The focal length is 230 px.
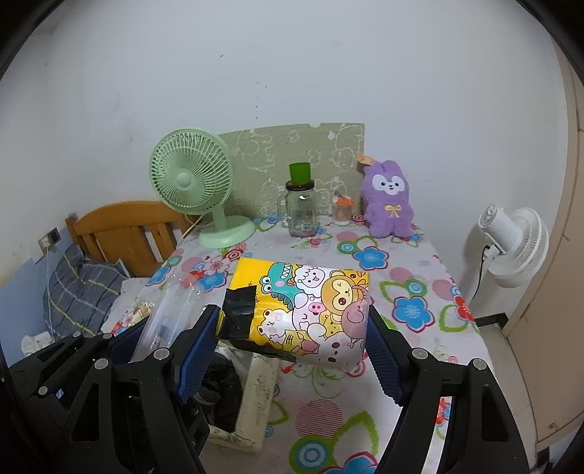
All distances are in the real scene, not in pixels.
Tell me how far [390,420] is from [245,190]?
0.689 m

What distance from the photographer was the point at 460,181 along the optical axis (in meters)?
0.565

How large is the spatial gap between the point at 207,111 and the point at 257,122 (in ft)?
0.541

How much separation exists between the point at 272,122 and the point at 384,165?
0.342 metres

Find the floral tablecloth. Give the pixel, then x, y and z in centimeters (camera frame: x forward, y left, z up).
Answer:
(401, 284), at (40.2, -22.0, -6.8)

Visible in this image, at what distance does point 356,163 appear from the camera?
1.982 ft

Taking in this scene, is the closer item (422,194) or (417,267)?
(417,267)

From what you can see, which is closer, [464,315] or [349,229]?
[464,315]

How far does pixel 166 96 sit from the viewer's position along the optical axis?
20.53 inches

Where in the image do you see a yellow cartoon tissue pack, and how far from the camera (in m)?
(303, 306), 0.105 m

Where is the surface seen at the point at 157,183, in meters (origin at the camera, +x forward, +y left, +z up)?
(0.465, 0.325, 0.163)

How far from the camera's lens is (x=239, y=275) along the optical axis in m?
0.121

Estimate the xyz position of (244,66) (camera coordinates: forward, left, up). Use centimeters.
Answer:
(47.2, 12.9, 52.1)

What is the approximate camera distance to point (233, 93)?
1.707 ft

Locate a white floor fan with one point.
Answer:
[511,240]

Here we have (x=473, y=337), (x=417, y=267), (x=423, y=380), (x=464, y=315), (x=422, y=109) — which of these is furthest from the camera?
(x=422, y=109)

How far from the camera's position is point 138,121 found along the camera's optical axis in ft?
1.854

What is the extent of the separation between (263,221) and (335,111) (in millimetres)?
399

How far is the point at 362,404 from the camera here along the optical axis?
227 millimetres

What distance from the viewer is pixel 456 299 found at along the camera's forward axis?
13.40 inches
